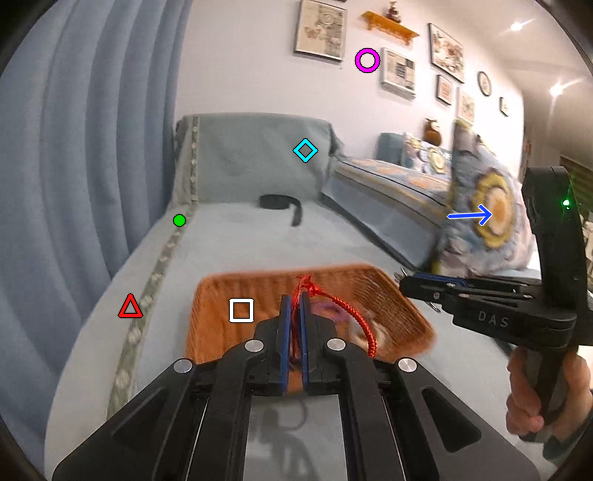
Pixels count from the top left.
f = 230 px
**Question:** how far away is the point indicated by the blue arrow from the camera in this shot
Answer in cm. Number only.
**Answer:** 36.0

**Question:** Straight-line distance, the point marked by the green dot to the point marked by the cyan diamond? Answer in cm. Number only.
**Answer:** 69.0

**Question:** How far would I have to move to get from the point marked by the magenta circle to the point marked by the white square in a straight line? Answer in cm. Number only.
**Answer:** 158.2

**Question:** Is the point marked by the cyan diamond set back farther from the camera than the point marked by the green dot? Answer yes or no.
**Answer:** Yes.

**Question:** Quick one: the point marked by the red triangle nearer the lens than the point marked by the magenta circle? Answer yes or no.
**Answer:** Yes.

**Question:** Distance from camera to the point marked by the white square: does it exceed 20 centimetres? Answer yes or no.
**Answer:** Yes.

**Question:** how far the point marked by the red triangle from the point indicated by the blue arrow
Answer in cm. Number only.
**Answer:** 74.1

